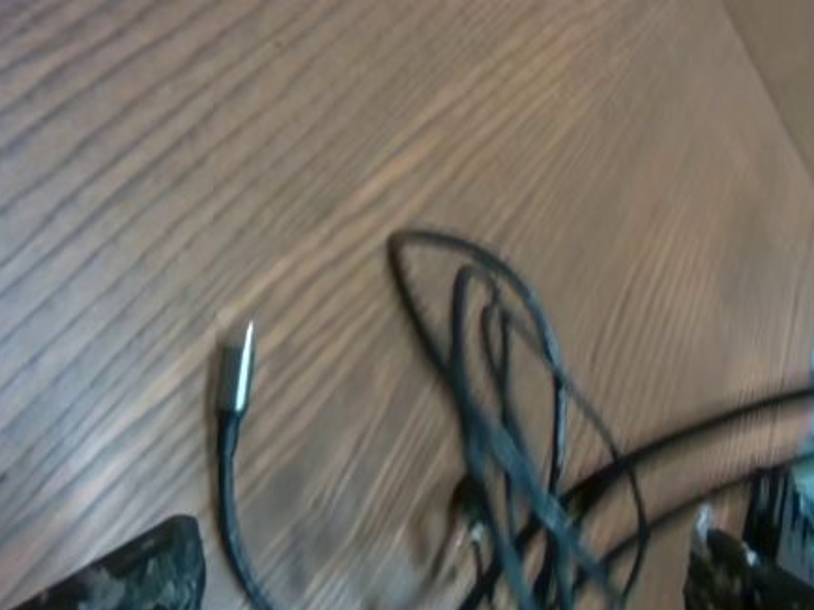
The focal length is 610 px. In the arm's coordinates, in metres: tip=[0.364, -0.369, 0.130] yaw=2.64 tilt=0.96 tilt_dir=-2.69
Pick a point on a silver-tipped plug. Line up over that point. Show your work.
Silver-tipped plug: pixel (238, 365)
Where the gripper would land: (178, 528)
Error right in the picture ≈ 0.013 m
Error up in the picture ≈ 0.056 m
Picture right, in the arm's axes = (cos(yaw), sin(yaw)) = (cos(2.64), sin(2.64)) = (-0.877, 0.481)
Picture up, in the arm's axes = (-sin(yaw), cos(yaw)) = (-0.481, -0.877)
Move = error right * picture right + error up * picture up = 0.013 * (-0.877, 0.481) + 0.056 * (-0.481, -0.877) = (-0.038, -0.043) m
Goal = tip + move = (0.364, -0.369) + (-0.038, -0.043) = (0.326, -0.412) m
Length of the move = sqrt((-0.038)^2 + (-0.043)^2) = 0.057 m
Lined up before moving (within 0.02 m)? 0.057 >= 0.02, so no
